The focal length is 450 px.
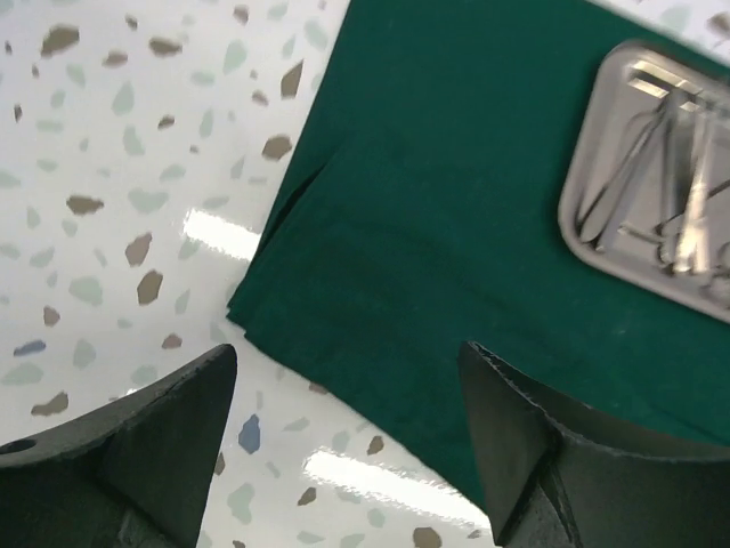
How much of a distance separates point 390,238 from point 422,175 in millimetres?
47

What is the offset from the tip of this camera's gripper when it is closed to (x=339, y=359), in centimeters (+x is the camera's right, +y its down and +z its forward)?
(-1.1, 2.3, 11.3)

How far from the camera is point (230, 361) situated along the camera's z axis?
0.462 ft

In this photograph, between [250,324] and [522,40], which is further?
[522,40]

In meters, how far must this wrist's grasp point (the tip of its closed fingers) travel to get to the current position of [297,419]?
0.130

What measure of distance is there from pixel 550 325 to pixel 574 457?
23.2 cm

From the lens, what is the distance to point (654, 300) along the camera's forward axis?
0.299 metres

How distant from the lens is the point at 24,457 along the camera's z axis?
0.212ft

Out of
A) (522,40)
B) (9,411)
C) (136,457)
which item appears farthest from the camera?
(522,40)

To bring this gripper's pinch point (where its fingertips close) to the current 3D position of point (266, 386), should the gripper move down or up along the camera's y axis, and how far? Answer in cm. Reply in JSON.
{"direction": "down", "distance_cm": 3.9}

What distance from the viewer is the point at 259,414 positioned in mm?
256

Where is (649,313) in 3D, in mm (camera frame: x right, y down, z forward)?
(187, 24, 298)

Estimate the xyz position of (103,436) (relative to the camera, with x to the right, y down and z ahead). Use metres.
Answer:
(-0.047, 0.027, 0.076)

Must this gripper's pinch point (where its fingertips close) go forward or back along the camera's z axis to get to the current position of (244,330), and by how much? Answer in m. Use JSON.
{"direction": "forward", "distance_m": 0.111}

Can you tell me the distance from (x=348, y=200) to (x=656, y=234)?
215mm

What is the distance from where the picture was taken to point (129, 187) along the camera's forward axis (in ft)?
0.844

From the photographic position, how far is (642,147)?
307 mm

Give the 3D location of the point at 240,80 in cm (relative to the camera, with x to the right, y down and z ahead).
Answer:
(-8.2, -12.2, 27.4)

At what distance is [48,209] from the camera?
24.9cm

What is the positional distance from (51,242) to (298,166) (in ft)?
0.478

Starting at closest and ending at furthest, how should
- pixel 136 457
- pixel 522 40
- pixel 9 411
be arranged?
1. pixel 136 457
2. pixel 9 411
3. pixel 522 40

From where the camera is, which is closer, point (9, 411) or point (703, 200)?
point (9, 411)

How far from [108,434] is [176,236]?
0.200m

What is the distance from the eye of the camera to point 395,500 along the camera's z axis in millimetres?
263

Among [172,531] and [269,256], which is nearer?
[172,531]

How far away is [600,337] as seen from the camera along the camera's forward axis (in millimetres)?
290

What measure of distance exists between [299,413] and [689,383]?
0.260 m
